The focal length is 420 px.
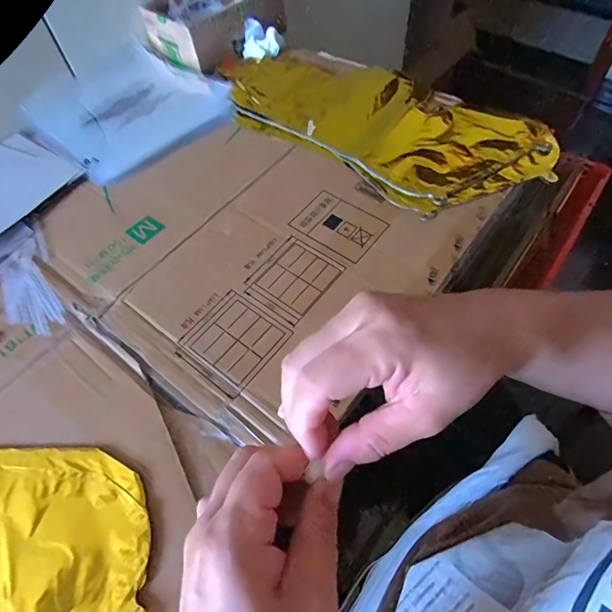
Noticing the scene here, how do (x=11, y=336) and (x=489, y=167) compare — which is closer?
(x=11, y=336)

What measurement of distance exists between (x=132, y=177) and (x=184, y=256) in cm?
15.8

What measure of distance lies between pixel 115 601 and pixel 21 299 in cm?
30.1

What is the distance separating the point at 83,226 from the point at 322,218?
27.2 centimetres

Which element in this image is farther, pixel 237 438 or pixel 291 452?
pixel 237 438

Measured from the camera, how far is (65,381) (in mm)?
375

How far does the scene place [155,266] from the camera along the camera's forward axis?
44.2cm

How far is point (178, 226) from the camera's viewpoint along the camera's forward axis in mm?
471

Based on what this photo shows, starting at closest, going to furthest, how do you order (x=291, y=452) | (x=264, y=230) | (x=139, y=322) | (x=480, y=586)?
1. (x=291, y=452)
2. (x=480, y=586)
3. (x=139, y=322)
4. (x=264, y=230)

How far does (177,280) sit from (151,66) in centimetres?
43.5

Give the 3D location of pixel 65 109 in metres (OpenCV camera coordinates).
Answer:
(-0.352, -0.287, 0.619)

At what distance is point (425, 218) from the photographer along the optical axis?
458 mm

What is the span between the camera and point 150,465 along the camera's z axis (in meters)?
0.332

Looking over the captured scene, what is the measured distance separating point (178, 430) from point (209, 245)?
198 mm

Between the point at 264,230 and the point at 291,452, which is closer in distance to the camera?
the point at 291,452

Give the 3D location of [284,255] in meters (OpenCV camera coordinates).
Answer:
(-0.023, -0.053, 0.441)

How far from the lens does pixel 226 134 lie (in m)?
0.564

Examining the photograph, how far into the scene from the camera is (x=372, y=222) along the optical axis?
458 millimetres

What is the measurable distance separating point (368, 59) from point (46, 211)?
0.717 meters

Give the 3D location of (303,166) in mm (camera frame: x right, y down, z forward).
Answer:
(-4, -168, 509)

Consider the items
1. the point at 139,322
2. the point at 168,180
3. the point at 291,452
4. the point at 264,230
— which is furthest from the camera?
the point at 168,180

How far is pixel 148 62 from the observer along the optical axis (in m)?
0.671

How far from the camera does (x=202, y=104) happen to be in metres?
0.599
